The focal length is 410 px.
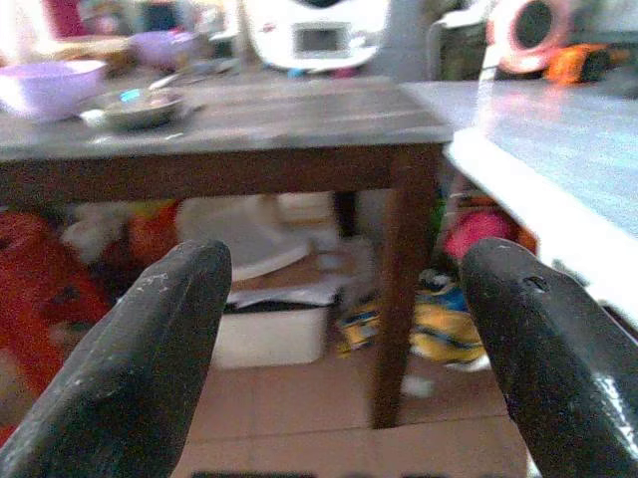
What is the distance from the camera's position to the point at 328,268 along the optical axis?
1.008 m

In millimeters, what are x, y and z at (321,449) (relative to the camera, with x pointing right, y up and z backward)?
(-1, -464, -889)

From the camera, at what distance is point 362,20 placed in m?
0.828

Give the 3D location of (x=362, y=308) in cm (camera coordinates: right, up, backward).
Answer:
(10.7, -18.3, -107.4)

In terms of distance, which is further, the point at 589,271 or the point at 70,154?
the point at 70,154

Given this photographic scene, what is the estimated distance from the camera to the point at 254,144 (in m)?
0.498

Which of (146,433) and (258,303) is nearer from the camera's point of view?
(146,433)

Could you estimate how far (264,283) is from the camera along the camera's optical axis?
3.159 feet

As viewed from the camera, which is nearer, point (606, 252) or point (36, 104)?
point (606, 252)

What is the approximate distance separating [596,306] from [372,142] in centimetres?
46.4

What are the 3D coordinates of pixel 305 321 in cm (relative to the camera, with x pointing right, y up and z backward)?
(-3.9, -19.9, -98.1)

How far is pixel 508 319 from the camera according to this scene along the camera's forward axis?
7.7 cm

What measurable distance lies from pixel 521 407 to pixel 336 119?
52.7 centimetres

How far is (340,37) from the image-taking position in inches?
32.44

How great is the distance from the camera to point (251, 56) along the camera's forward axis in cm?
100.7

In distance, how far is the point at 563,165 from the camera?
412 millimetres

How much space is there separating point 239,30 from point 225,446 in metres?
0.974

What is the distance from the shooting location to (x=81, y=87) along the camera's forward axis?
1.808 feet

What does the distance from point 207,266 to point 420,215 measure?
0.540 m

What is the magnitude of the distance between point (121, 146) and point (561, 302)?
52.4 centimetres

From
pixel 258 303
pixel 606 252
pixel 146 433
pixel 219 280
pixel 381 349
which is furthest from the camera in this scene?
pixel 258 303

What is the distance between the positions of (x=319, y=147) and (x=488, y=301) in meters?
0.448

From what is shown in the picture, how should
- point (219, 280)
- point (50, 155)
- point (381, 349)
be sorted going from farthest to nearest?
1. point (381, 349)
2. point (50, 155)
3. point (219, 280)
